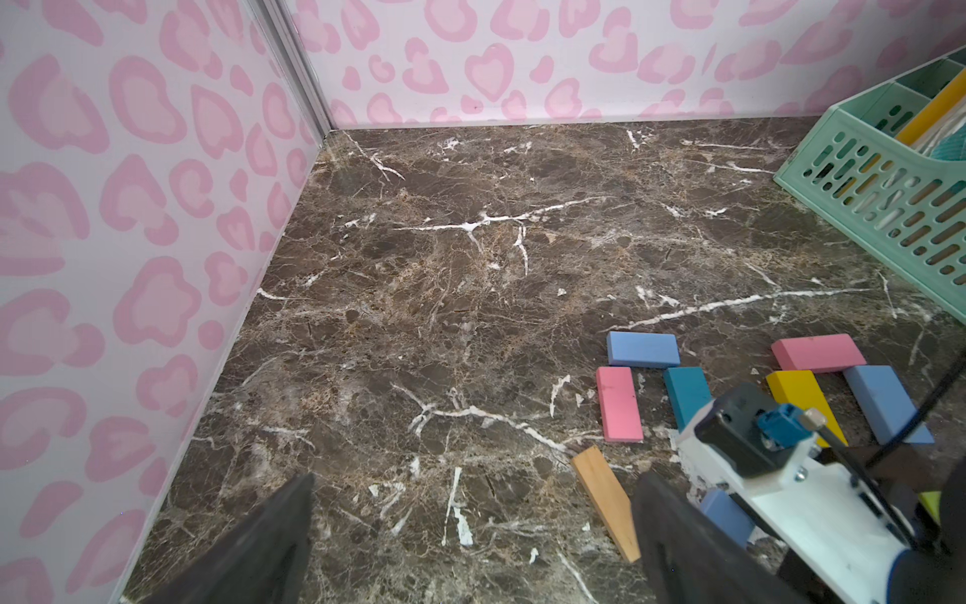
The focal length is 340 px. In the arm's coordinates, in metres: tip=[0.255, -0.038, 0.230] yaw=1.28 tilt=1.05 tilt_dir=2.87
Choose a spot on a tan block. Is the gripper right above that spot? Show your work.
Tan block: at (605, 503)
Spot straight below the gripper: (481, 520)
Error right in the picture ≈ 0.098 m
Error up in the picture ≈ 0.011 m
Picture right, in the arm's axes = (cos(yaw), sin(yaw)) = (cos(1.28), sin(1.28)) = (0.287, 0.958)
Picture up, in the arm's axes = (-sin(yaw), cos(yaw)) = (-0.958, 0.287)
Move = error right × picture right + error up × picture up = 0.098 × (0.287, 0.958) + 0.011 × (-0.958, 0.287) = (0.018, 0.097) m
New position = tip + move = (0.255, -0.038) + (0.018, 0.097) = (0.273, 0.059) m
Distance to move = √(0.018² + 0.097²) = 0.099 m
Lined up (within 0.02 m)? 0.099 ≥ 0.02, so no
